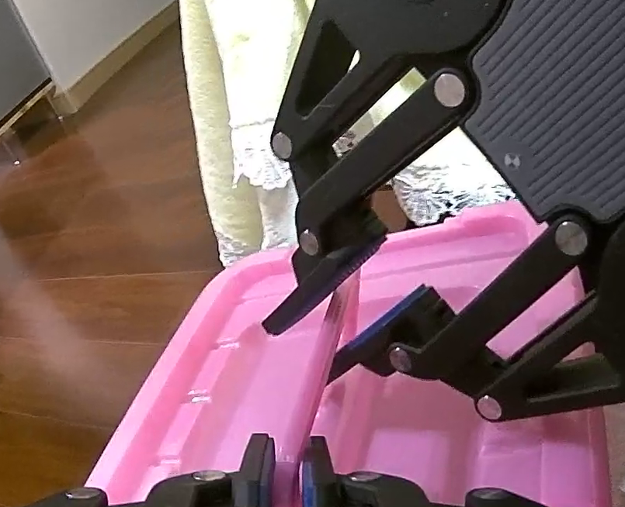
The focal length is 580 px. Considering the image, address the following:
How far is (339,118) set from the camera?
138 millimetres

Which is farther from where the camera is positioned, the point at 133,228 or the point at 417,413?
the point at 133,228

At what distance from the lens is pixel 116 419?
70.0 cm

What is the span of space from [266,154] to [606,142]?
0.380m

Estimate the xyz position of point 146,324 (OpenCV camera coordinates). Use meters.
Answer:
(-0.245, 0.102, 0.826)

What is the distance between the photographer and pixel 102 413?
0.713m

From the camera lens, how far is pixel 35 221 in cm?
121.9

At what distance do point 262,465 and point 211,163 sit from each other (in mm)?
487

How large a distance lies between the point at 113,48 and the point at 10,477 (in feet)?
5.468

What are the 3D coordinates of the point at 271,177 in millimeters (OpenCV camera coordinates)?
(-33, -63, 473)

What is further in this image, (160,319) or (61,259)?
(61,259)

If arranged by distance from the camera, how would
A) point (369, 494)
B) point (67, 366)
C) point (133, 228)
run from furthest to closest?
point (133, 228), point (67, 366), point (369, 494)

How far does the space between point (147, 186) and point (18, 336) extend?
16.38 inches

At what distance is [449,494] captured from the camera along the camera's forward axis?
0.485 feet

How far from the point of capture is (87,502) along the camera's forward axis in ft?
0.293

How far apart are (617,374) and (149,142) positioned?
1.344 metres

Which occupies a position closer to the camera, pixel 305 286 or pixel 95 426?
pixel 305 286

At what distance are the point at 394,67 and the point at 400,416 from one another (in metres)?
0.110

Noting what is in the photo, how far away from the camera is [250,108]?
45.2 cm

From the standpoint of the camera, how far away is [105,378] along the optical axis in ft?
2.498

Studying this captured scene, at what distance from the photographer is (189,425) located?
0.666 ft

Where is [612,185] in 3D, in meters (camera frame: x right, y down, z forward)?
(0.056, -0.014, 0.099)

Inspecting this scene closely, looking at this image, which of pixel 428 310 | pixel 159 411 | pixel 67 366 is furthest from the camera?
pixel 67 366
